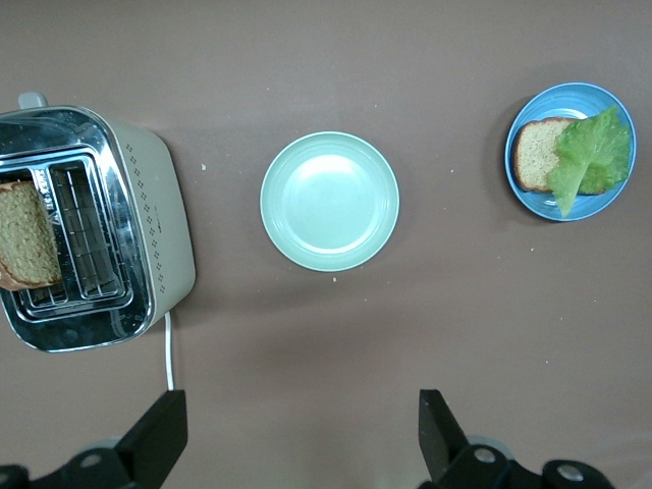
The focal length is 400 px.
[request] With the camera turning leftward, would whatever is at the centre of the current view leave the shot later or earlier than the toaster?
[reply] Earlier.
[request] Which gripper side, right or left, should face away from the toaster for a sideways push, as the camera sees it?
[reply] Right.
